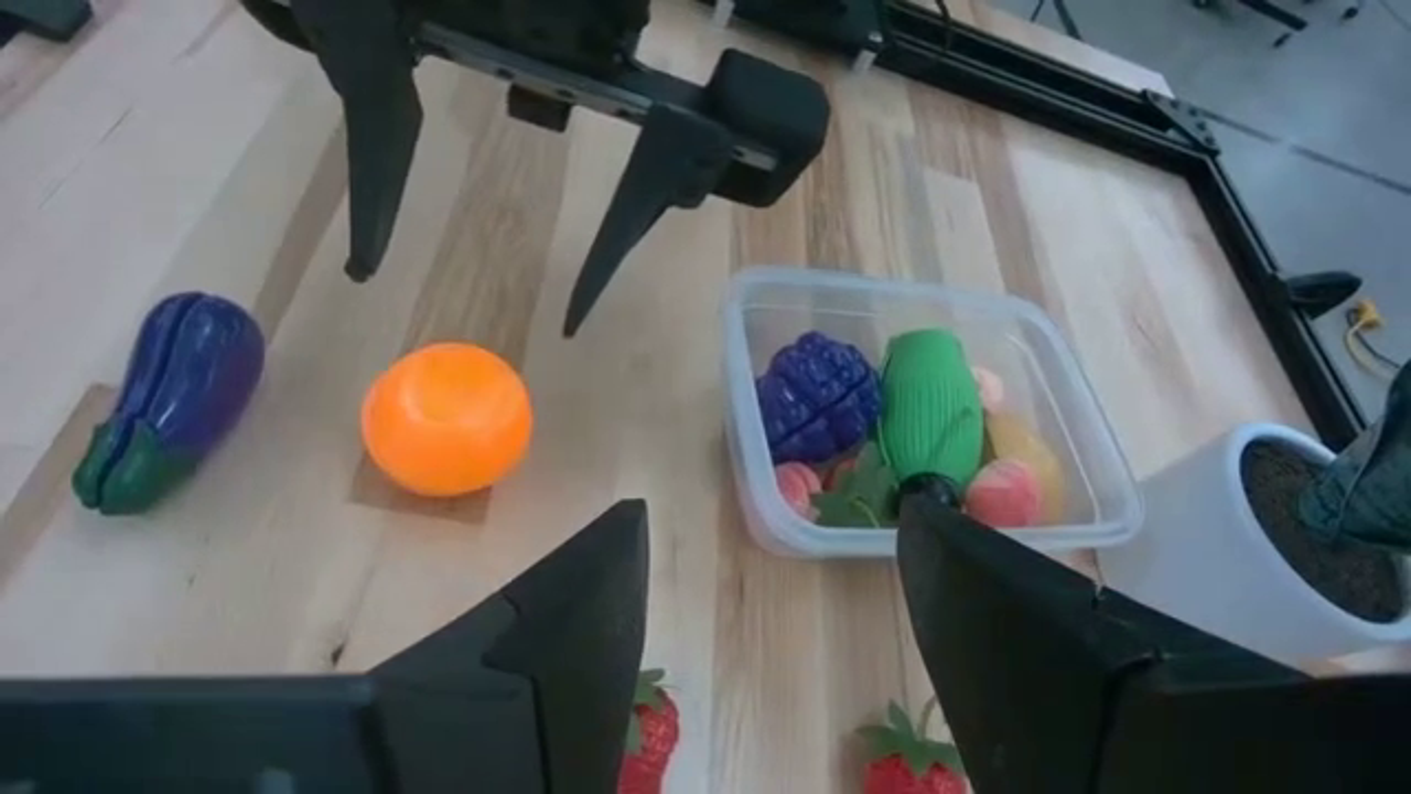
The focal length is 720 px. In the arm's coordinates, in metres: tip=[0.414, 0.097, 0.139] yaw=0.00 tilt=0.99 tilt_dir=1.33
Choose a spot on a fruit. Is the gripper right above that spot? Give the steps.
Fruit: pixel (446, 415)
Where the gripper would land: (582, 709)
Offset right in the image ~ -0.059 m
Offset up in the image ~ 0.075 m
Image right, in the arm's axes = (cos(yaw), sin(yaw)) = (cos(0.00), sin(0.00)) = (1.000, 0.000)
Image up, in the arm's axes = (-sin(yaw), cos(yaw)) = (0.000, 1.000)
Move = offset right * image right + offset up * image up = -0.059 * (1.000, 0.000) + 0.075 * (0.000, 1.000) = (-0.059, 0.075) m
Target = tip + move = (0.414, 0.097) + (-0.059, 0.075) = (0.355, 0.172) m
Length of the move = sqrt((-0.059)**2 + 0.075**2) = 0.095 m
Lined up (within 0.02 m)? 0.095 >= 0.02, so no
